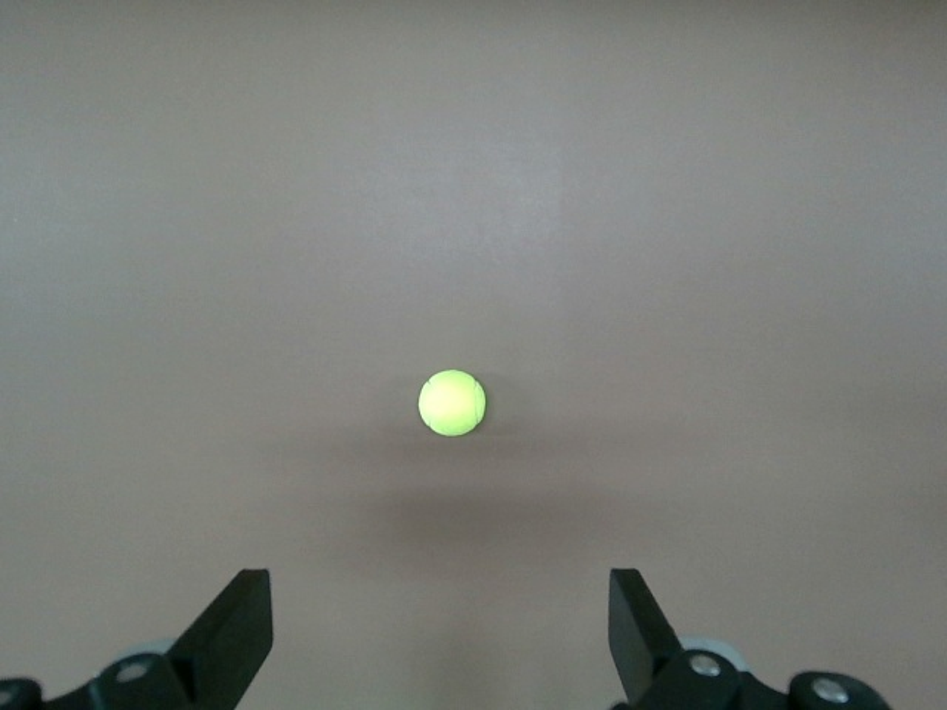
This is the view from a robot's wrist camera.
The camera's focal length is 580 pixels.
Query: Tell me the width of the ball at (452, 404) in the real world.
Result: roughly 6.7 cm
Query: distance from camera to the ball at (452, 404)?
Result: roughly 56.0 cm
